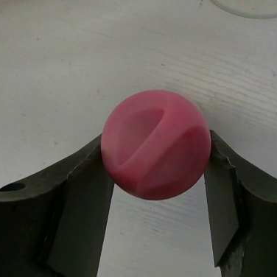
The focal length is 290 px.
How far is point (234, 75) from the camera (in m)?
0.22
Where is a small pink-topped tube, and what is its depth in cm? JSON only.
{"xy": [156, 154], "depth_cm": 11.1}
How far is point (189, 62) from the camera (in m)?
0.23
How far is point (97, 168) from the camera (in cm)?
10.5
